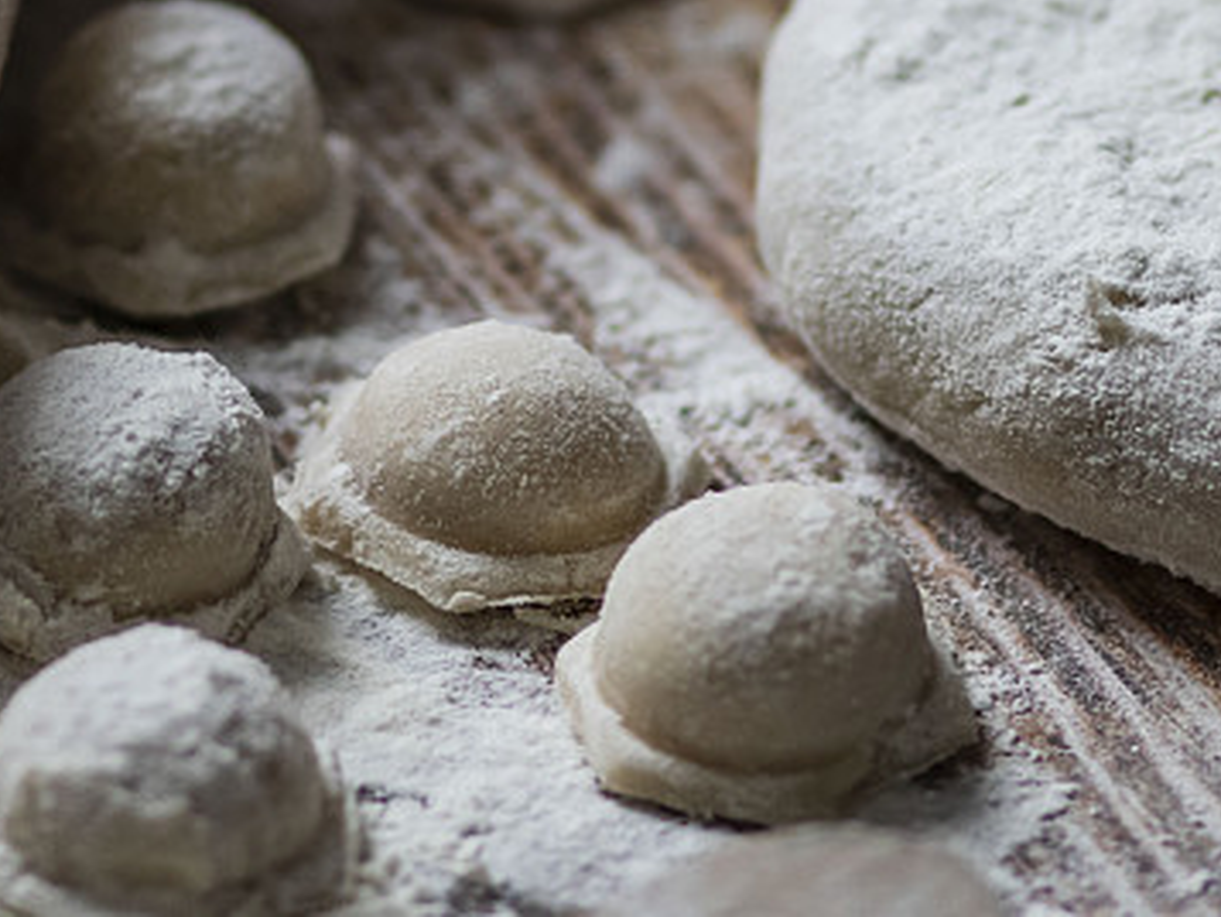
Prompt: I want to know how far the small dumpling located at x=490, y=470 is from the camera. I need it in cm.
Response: 39.4 cm.

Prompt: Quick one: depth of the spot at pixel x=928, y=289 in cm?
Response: 40.7 cm.

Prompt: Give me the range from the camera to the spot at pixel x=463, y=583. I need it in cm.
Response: 39.3 cm.

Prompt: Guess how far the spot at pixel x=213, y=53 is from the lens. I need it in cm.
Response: 43.7 cm.

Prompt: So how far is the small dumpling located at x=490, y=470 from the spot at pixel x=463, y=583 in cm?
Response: 1.1 cm.

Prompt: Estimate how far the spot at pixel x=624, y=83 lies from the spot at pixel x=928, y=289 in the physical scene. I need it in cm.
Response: 8.3 cm.

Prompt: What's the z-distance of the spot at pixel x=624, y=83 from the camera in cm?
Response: 48.2 cm.

